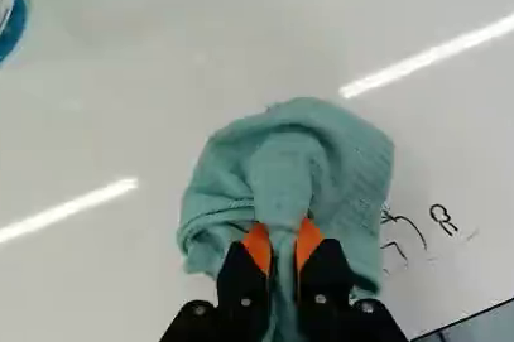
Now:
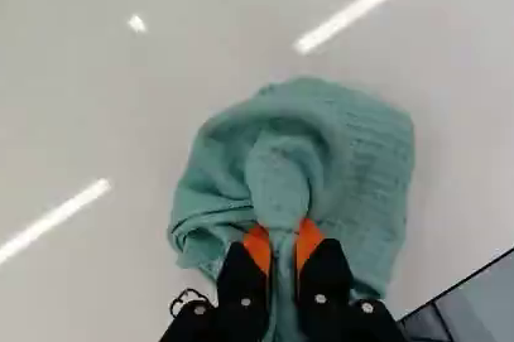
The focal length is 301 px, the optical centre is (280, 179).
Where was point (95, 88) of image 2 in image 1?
[268, 89]
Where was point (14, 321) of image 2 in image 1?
[166, 253]
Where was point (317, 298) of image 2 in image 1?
moved
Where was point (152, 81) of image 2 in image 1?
[314, 92]
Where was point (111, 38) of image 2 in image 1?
[287, 56]
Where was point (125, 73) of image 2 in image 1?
[294, 83]
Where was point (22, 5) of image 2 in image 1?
[219, 19]
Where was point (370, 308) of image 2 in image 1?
on the gripper
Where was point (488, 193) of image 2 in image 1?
out of view
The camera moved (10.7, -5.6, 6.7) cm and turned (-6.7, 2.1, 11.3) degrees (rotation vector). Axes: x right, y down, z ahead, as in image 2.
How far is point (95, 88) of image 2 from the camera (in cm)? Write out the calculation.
Same point in image 1: (268, 89)
Lens distortion: small
Corrected for the turn = (268, 89) rotated by (6.7, -2.1, -11.3) degrees = (234, 54)
Disparity in x = 234 - 95 = 139 px
Pixels from centre = 234 - 280 = -46 px
Depth = (focal length · move right - pixels from centre · move ahead) / disparity = (301 · 10.7 - (-46) · 6.7) / 139 = (3220.7 - (-308.2)) / 139 = 3528.9 / 139 = 25.4 cm
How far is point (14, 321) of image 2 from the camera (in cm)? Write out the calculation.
Same point in image 1: (166, 253)
Lens distortion: small
Corrected for the turn = (166, 253) rotated by (6.7, -2.1, -11.3) degrees = (170, 239)
Disparity in x = 170 - 14 = 156 px
Pixels from centre = 170 - 280 = -110 px
Depth = (focal length · move right - pixels from centre · move ahead) / disparity = (301 · 10.7 - (-110) · 6.7) / 156 = (3220.7 - (-737)) / 156 = 3957.7 / 156 = 25.4 cm
